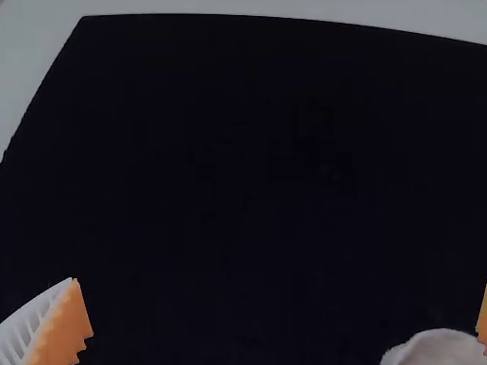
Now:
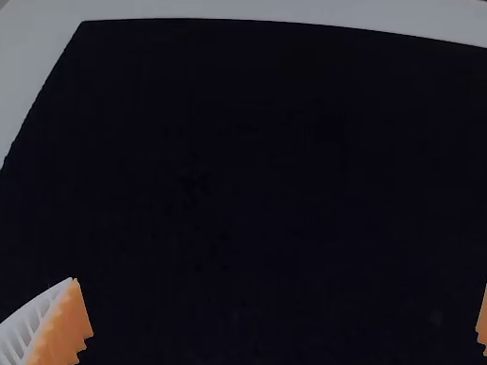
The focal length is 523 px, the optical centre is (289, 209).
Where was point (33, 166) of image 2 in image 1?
[32, 160]
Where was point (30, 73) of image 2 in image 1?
[30, 68]
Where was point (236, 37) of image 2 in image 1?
[237, 32]
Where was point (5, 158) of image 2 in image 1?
[4, 153]
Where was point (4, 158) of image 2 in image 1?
[3, 153]
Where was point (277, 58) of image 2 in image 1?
[278, 54]
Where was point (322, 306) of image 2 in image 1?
[322, 301]
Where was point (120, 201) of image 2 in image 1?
[119, 195]
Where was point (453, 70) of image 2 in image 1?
[454, 66]
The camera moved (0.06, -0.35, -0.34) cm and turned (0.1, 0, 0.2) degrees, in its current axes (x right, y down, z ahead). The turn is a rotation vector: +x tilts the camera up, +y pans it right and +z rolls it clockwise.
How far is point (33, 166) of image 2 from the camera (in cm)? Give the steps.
In image 1: (32, 160)
Lens distortion: too large to triangulate
Depth by eye ≈ 46.0 cm
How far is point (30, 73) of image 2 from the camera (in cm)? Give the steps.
In image 1: (30, 68)
Lens distortion: too large to triangulate
Depth by eye ≈ 59.2 cm
